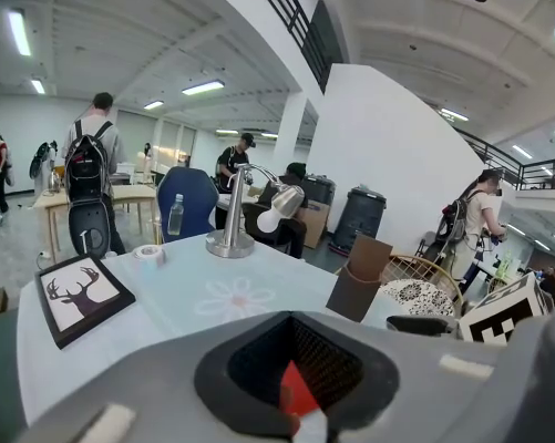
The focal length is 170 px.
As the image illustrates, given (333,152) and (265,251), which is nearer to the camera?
(265,251)

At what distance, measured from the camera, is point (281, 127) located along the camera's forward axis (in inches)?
95.21

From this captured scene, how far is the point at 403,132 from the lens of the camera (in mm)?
2308

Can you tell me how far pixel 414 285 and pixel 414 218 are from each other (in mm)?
2677

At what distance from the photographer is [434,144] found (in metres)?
2.091

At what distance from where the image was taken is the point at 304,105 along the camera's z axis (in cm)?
232.8

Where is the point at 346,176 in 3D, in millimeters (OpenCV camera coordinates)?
(1241, -828, 2857)

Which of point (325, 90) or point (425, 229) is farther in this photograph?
point (325, 90)

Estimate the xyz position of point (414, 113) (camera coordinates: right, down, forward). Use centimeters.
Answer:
(240.2, -196.7, 215.0)

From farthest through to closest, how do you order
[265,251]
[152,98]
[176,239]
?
[152,98], [176,239], [265,251]

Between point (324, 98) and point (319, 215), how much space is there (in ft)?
8.050

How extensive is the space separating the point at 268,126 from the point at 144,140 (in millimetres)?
4085

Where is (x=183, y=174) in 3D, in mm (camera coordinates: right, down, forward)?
(-654, -329, 1071)

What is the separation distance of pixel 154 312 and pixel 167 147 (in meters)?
6.391

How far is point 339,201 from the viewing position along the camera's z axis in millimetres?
2954

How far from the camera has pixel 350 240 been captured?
2298 mm

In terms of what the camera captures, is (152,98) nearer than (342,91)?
No

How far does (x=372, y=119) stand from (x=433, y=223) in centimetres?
217.6

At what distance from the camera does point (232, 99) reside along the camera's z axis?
3.339m

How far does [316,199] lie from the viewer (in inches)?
98.49

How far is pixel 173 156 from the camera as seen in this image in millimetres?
5058

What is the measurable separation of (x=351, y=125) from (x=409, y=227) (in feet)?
7.002

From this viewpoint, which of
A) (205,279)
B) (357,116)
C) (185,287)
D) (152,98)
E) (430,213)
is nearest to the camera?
(185,287)
